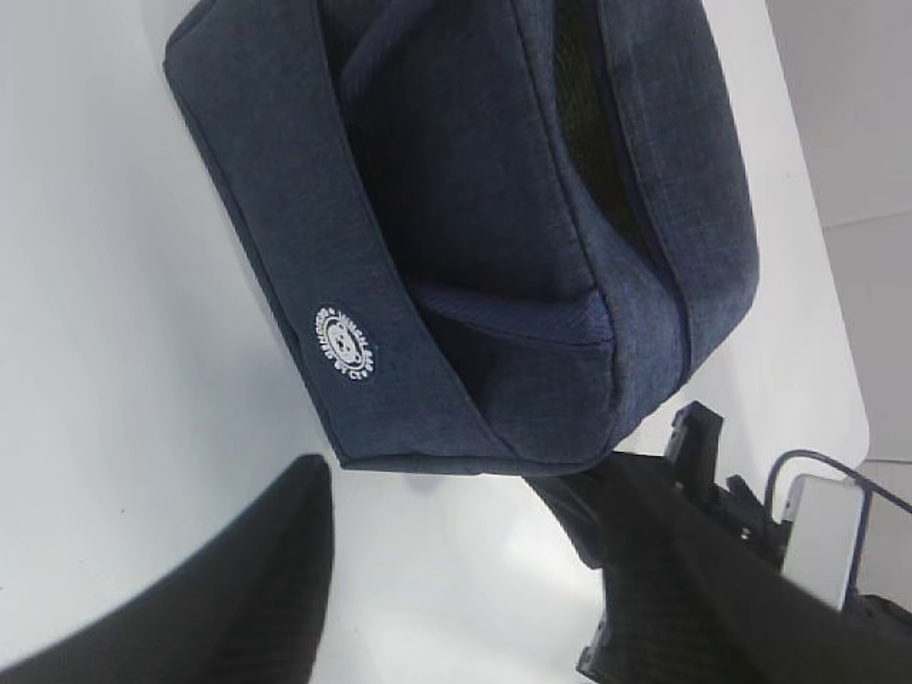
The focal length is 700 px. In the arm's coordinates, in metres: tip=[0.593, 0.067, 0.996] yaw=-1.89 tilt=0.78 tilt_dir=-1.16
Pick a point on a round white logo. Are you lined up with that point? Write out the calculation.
Round white logo: pixel (348, 344)
Where the gripper would land if lowered vertically: (170, 445)
Error right in the image: about 0.045 m
Error up in the image: about 0.038 m
Image right, in the arm's axes = (cos(yaw), sin(yaw)) = (cos(-1.89), sin(-1.89)) = (-0.314, -0.949)
Image up, in the arm's axes = (-sin(yaw), cos(yaw)) = (0.949, -0.314)
Move = error right * image right + error up * image up = 0.045 * (-0.314, -0.949) + 0.038 * (0.949, -0.314) = (0.022, -0.055) m
Target = tip + move = (0.593, 0.067) + (0.022, -0.055) = (0.615, 0.012) m
Distance to move = sqrt(0.022^2 + (-0.055)^2) = 0.059 m
Lined up (within 0.02 m)? 0.059 >= 0.02, so no
